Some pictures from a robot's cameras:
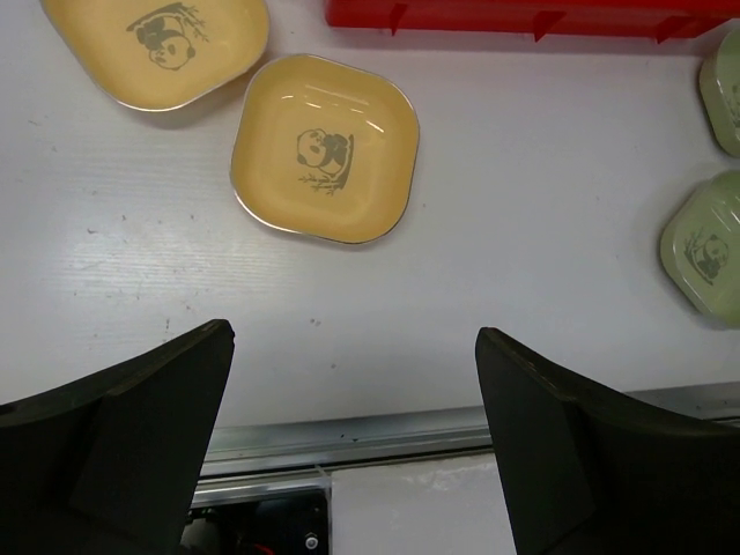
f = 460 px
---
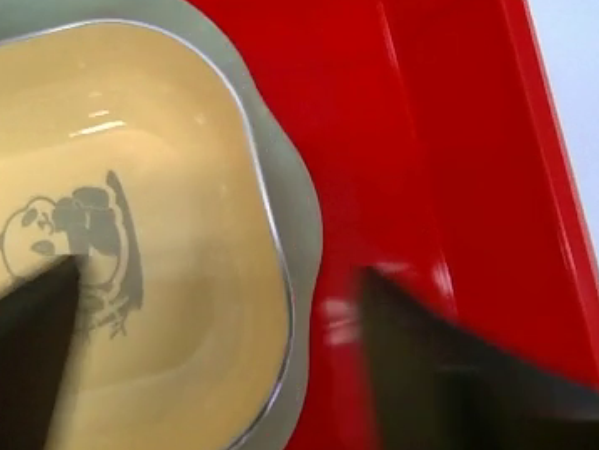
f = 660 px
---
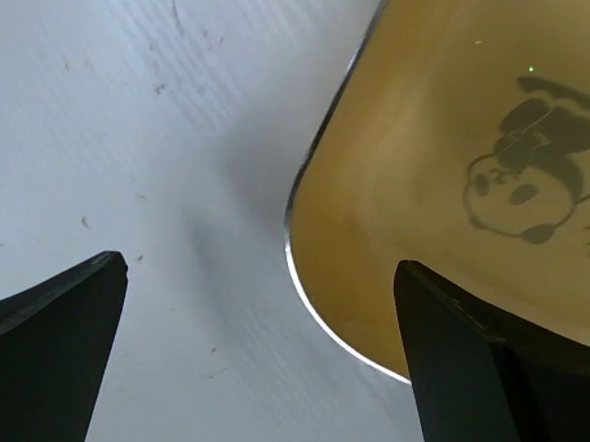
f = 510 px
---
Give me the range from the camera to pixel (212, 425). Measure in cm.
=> ~23.9 centimetres
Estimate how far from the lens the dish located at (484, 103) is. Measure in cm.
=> ~14.6 centimetres
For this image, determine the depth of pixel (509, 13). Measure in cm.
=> ~13.4 centimetres
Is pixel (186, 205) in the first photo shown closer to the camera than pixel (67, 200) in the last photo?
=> No
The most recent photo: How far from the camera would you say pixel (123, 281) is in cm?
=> ~15.0 centimetres
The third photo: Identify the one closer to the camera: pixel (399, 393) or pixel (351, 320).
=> Pixel (351, 320)
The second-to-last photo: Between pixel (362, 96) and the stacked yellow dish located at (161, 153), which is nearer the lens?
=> The stacked yellow dish located at (161, 153)
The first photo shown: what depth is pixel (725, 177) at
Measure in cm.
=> ~46.1 centimetres
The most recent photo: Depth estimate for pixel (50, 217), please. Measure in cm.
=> ~20.2 centimetres
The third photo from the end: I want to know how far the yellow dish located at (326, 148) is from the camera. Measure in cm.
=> ~38.9 centimetres
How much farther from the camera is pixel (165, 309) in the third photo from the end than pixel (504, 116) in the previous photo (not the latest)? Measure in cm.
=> 8.3 centimetres
